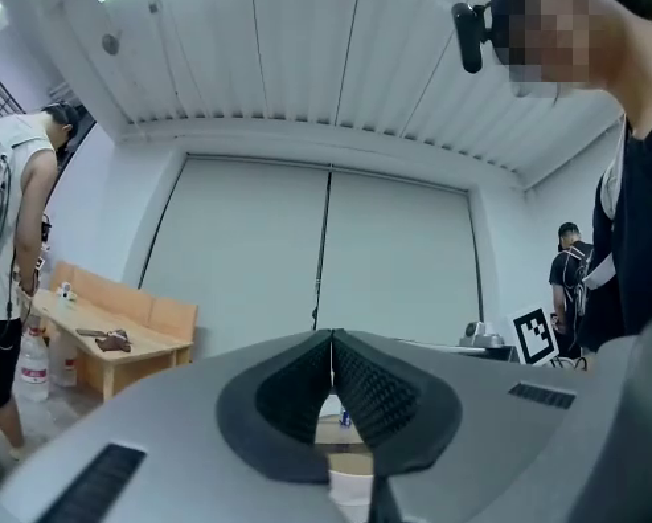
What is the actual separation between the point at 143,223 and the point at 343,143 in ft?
6.89

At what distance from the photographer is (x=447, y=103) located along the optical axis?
130.3 centimetres

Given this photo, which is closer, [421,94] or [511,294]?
[421,94]

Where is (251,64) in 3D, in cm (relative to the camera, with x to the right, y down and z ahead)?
(-64.3, -163.7, 114.3)

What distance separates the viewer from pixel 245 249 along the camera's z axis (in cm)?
170.5

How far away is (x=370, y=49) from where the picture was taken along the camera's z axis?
0.98 m

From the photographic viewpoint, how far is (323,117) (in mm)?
1680

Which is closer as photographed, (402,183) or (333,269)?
(333,269)

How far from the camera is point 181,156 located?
1795 millimetres

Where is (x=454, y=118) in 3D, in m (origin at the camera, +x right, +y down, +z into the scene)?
(1.264, -1.353, 1.434)

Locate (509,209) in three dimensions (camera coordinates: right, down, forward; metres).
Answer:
(2.203, -0.545, 1.824)

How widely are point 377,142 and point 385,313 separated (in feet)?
5.46

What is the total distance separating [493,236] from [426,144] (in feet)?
4.04

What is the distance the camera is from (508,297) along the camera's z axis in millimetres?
1562

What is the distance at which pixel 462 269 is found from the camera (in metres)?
1.82

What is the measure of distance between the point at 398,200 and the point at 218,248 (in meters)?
1.83

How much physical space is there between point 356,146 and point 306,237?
103.7 cm

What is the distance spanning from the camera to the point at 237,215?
5.805ft

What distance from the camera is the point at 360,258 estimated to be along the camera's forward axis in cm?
176.7

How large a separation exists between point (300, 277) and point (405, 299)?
93.8cm
